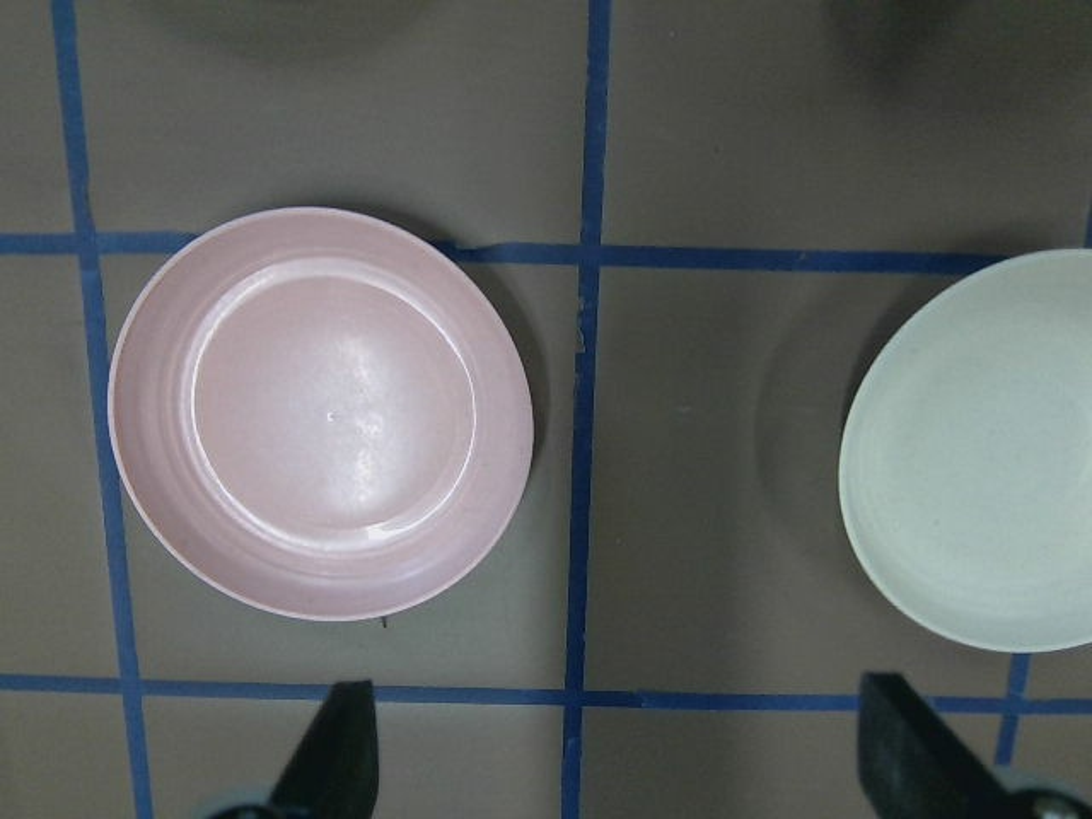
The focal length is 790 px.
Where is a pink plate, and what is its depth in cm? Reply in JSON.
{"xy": [319, 401], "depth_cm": 40.1}
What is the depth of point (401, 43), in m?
0.36
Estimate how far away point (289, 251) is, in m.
0.38
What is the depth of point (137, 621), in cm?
43.1
